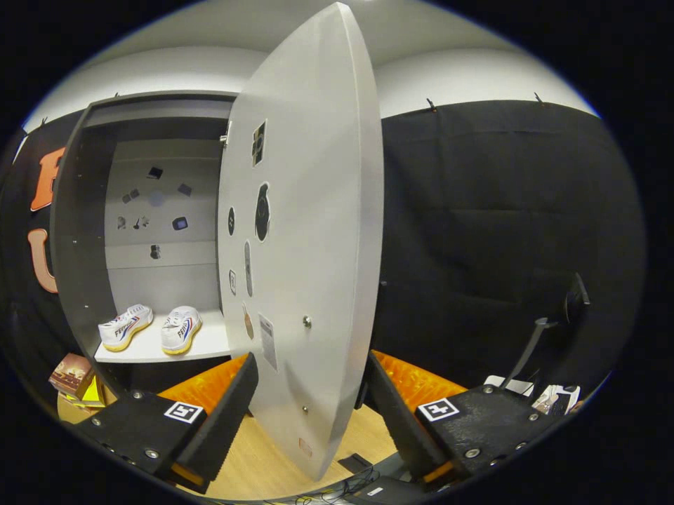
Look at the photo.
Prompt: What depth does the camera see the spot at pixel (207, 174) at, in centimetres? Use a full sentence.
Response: The camera sees the spot at pixel (207, 174) at a depth of 60.8 cm.

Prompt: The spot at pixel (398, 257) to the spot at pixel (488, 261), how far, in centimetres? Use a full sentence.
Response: The distance separating the spot at pixel (398, 257) and the spot at pixel (488, 261) is roughly 38.6 cm.

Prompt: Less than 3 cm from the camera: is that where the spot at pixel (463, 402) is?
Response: No

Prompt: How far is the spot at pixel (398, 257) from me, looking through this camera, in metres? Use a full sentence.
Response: Measured from the camera, the spot at pixel (398, 257) is 0.955 m away.

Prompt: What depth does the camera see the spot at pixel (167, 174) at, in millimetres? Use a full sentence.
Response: The spot at pixel (167, 174) appears at a camera distance of 526 mm.

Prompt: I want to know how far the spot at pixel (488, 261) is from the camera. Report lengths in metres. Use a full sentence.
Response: In camera coordinates, the spot at pixel (488, 261) has a depth of 0.676 m.

